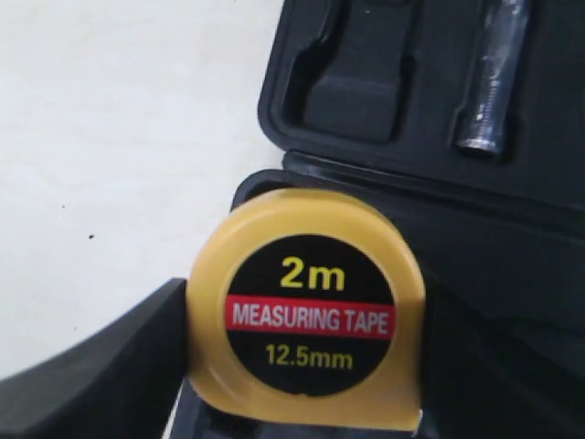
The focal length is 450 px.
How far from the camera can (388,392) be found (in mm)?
67

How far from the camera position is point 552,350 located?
0.498 ft

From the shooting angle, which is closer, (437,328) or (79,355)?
(79,355)

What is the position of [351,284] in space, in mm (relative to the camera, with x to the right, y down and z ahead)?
(14, 20, 108)

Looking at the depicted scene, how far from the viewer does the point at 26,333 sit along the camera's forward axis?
0.205 meters

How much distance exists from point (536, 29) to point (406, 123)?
0.182ft

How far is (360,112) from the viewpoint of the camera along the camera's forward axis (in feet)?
0.601

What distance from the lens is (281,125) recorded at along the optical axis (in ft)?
0.549

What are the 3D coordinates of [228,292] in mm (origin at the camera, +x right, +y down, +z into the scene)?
(-15, 22, 108)

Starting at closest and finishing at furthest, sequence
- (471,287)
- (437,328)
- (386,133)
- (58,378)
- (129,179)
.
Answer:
(58,378) < (437,328) < (471,287) < (386,133) < (129,179)

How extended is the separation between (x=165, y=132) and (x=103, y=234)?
54 millimetres

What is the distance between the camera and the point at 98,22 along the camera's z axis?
0.219m

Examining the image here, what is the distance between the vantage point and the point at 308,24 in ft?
0.569

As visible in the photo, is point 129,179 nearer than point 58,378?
No

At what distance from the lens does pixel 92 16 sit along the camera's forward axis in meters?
0.220

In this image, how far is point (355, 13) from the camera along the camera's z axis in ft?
0.624

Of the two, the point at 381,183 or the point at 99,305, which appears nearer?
the point at 381,183

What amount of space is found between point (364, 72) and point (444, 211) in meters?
0.069

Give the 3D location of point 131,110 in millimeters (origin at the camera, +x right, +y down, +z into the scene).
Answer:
(-74, -42, 209)

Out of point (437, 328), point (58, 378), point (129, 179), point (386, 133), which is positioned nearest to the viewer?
point (58, 378)

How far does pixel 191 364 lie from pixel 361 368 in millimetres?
53

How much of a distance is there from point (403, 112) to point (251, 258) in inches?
3.53

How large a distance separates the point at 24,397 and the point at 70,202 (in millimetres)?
155
